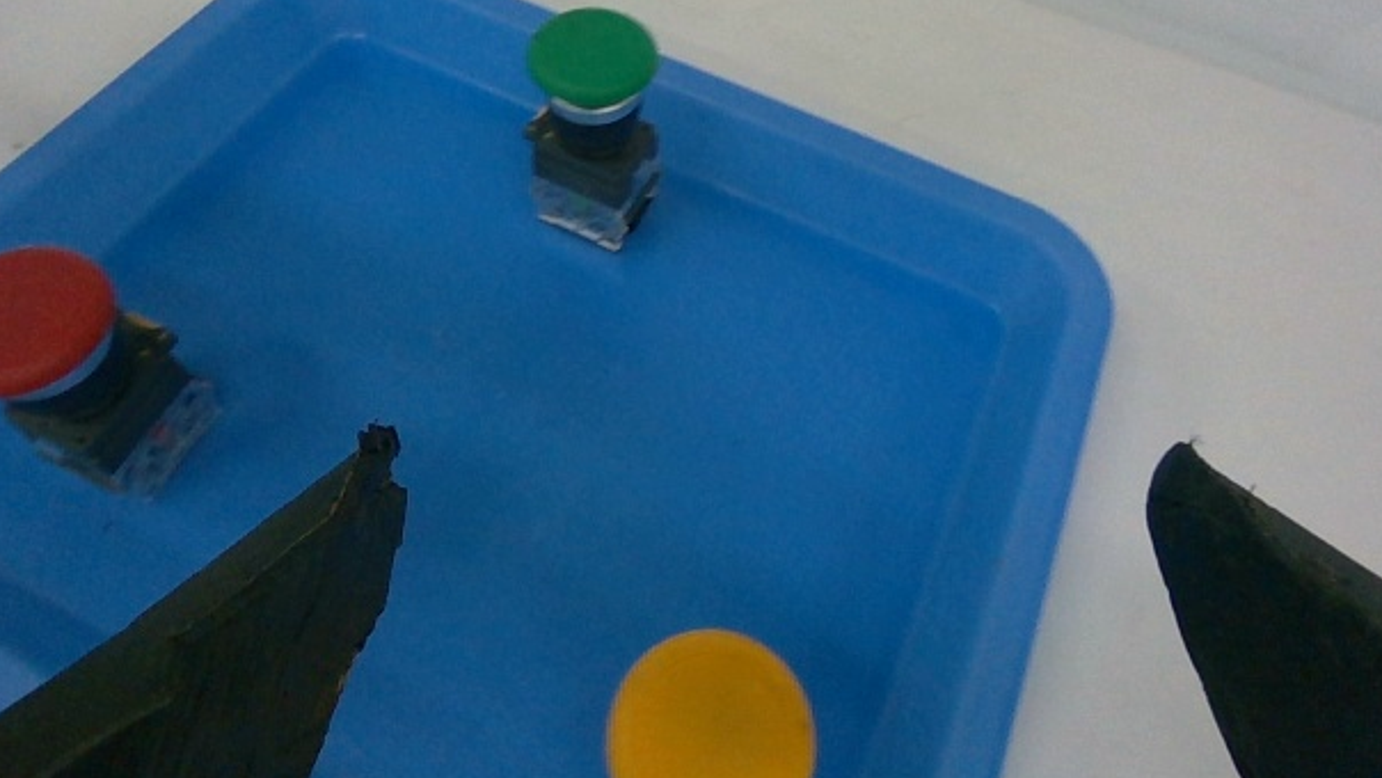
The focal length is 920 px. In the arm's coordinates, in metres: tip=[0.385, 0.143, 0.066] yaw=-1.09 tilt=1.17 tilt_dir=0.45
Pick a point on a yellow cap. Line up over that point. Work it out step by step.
Yellow cap: pixel (712, 719)
Spot straight below the gripper: (714, 674)
Offset right in the image ≈ -0.001 m
Offset up in the image ≈ -0.008 m
Image right, in the arm's axes = (cos(yaw), sin(yaw)) = (cos(-1.09), sin(-1.09)) = (0.462, -0.887)
Image up, in the arm's axes = (-sin(yaw), cos(yaw)) = (0.887, 0.462)
Move = offset right · image right + offset up · image up = -0.001 · (0.462, -0.887) + (-0.008) · (0.887, 0.462) = (-0.008, -0.003) m
Goal = tip + move = (0.385, 0.143) + (-0.008, -0.003) = (0.377, 0.140) m
Length of the move = √((-0.008)² + (-0.003)²) = 0.009 m
Lined up already (within 0.02 m)? 0.009 < 0.02, so yes
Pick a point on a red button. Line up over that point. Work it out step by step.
Red button: pixel (26, 323)
Spot straight below the gripper: (714, 674)
Offset right in the image ≈ -0.155 m
Offset up in the image ≈ 0.068 m
Image right, in the arm's axes = (cos(yaw), sin(yaw)) = (cos(-1.09), sin(-1.09)) = (0.462, -0.887)
Image up, in the arm's axes = (-sin(yaw), cos(yaw)) = (0.887, 0.462)
Move = offset right · image right + offset up · image up = -0.155 · (0.462, -0.887) + 0.068 · (0.887, 0.462) = (-0.011, 0.169) m
Goal = tip + move = (0.385, 0.143) + (-0.011, 0.169) = (0.374, 0.312) m
Length of the move = √((-0.011)² + 0.169²) = 0.169 m
Lined up already (within 0.02 m)? 0.169 ≥ 0.02, so no
